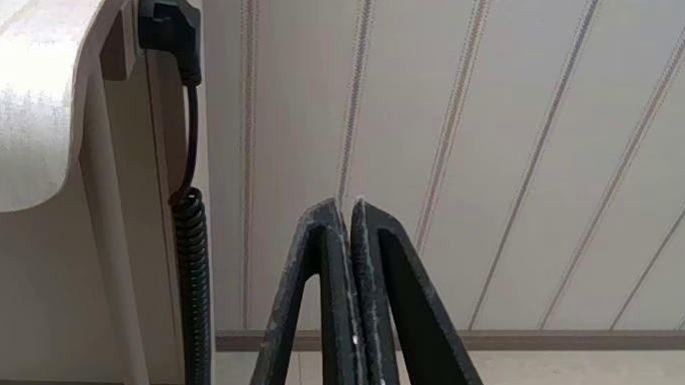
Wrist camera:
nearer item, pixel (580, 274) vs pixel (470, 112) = Pixel (470, 112).
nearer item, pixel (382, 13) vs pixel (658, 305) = Pixel (382, 13).
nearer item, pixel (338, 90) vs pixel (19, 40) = Pixel (19, 40).
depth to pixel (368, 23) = 0.70 metres.
